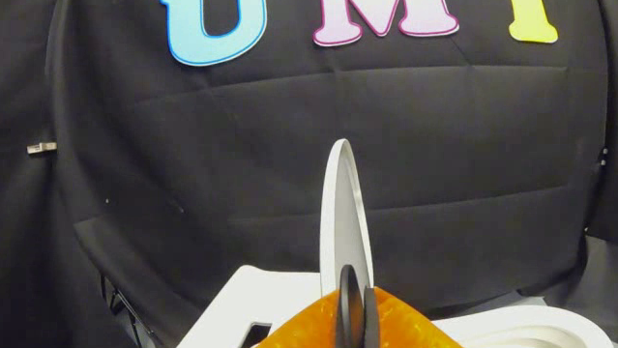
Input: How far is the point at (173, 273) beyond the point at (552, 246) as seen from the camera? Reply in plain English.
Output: Close to 17.7cm.
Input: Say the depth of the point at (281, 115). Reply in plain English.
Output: Approximately 74.7cm.
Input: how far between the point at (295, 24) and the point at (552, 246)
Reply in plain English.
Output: approx 105.9cm
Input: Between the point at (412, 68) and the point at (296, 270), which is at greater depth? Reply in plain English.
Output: Farther: the point at (296, 270)
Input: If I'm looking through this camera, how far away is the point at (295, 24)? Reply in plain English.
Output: Roughly 69.4cm from the viewpoint.
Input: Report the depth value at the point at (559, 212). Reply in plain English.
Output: Looks like 72.6cm.
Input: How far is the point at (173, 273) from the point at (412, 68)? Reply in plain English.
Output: roughly 99.0cm
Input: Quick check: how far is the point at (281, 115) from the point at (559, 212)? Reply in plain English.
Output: Best guess: 86.0cm.
